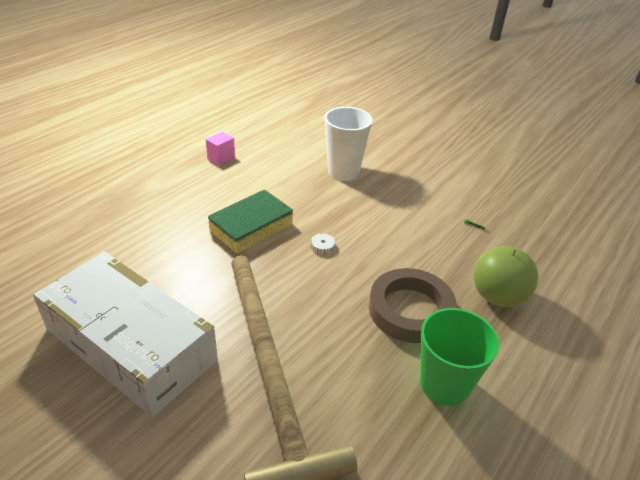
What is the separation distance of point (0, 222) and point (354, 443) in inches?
24.57

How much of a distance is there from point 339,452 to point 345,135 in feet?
1.68

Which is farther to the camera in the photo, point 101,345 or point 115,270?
point 115,270

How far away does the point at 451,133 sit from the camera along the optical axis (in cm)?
112.7

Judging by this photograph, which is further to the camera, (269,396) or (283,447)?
(269,396)

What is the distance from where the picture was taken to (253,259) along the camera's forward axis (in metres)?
0.82

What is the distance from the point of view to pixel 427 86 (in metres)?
1.29

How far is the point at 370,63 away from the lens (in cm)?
136.8

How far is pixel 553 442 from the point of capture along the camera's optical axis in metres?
0.62

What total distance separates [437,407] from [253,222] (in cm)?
37.0

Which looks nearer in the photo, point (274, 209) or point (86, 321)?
point (86, 321)

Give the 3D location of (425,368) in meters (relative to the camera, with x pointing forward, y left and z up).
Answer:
(0.628, -0.117, -0.142)

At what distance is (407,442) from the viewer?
2.004 feet

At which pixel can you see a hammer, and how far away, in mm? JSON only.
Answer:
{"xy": [282, 399], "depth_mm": 615}

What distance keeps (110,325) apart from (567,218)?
717mm

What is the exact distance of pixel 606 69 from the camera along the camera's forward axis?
140.9 cm

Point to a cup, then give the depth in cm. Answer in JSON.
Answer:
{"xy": [346, 141], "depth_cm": 92.1}

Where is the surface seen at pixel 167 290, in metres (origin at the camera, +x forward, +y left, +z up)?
(0.765, 0.205, -0.068)

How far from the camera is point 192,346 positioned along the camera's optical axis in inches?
24.50
